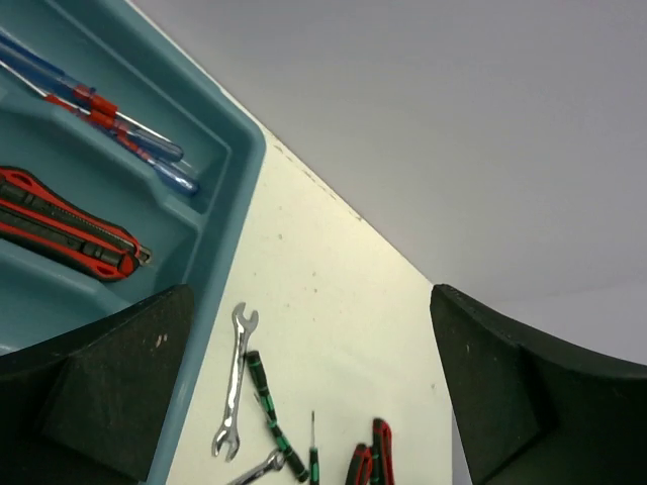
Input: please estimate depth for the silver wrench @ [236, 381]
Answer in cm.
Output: Maybe 47.9 cm.
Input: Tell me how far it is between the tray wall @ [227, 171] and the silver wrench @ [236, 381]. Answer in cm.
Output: Best guess: 25.4 cm.
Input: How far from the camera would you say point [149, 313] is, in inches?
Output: Approximately 4.4 in.
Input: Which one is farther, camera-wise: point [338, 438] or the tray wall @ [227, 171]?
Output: The more distant is point [338, 438].
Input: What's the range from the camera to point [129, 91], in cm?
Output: The camera is 41.6 cm from point [129, 91].
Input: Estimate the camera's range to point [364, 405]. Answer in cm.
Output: Looks like 67.1 cm.
